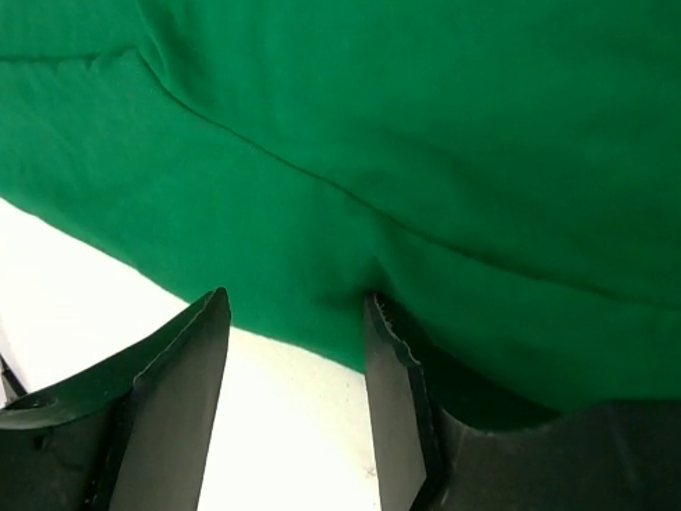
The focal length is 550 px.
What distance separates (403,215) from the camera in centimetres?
15.2

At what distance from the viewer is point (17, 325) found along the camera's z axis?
21.01 inches

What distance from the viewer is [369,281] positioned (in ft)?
0.543

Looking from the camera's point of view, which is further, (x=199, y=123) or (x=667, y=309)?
(x=199, y=123)

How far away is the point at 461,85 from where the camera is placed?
12.8 centimetres

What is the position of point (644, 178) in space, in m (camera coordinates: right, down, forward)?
(0.059, -0.015, 0.108)

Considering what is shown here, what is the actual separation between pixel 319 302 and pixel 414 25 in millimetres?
89

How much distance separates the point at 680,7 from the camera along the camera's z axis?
3.77 inches

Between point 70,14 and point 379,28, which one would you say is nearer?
point 379,28

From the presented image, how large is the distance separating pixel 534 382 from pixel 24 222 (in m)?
0.401

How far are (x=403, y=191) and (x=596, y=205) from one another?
50 millimetres

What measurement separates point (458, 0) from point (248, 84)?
0.251 ft

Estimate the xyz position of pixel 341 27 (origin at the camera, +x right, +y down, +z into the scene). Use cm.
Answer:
(0.0, -6.1, 14.4)

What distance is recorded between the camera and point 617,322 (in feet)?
0.388

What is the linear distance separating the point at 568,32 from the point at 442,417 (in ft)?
0.269

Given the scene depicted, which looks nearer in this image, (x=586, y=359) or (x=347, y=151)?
(x=586, y=359)

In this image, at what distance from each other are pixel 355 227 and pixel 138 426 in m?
0.101

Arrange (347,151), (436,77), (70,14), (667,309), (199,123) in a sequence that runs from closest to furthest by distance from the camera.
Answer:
(667,309) < (436,77) < (347,151) < (199,123) < (70,14)

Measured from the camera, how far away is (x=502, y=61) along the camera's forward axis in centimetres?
12.0

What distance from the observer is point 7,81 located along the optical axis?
1.045 ft

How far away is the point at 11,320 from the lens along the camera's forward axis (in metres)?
0.545

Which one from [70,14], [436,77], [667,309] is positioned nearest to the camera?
[667,309]

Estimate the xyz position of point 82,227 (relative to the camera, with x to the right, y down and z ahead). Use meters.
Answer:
(-0.148, -0.016, 0.306)
